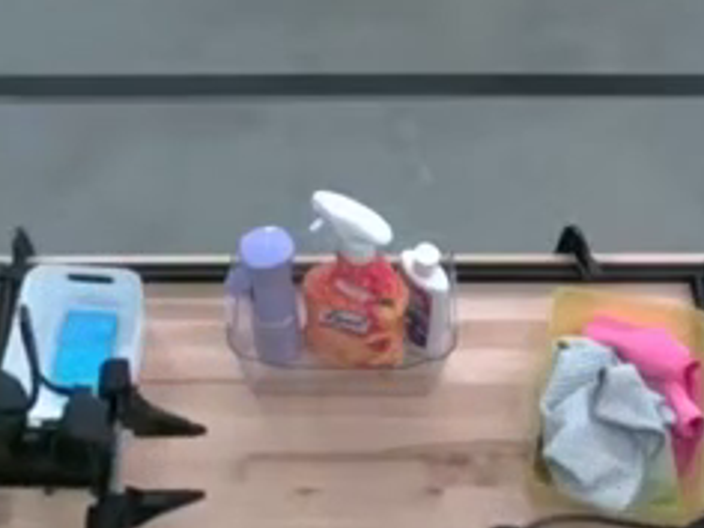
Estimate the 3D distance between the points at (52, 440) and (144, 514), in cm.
10.5
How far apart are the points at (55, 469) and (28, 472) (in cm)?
2.7
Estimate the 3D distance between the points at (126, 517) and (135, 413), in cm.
10.5
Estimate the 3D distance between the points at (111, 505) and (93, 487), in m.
0.045
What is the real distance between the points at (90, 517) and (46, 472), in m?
0.060
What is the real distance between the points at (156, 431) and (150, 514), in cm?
8.4
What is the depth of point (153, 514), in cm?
85.9
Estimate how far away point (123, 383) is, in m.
0.870
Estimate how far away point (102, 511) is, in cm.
81.1
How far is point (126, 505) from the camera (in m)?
0.818
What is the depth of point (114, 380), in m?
0.870
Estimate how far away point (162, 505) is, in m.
0.842
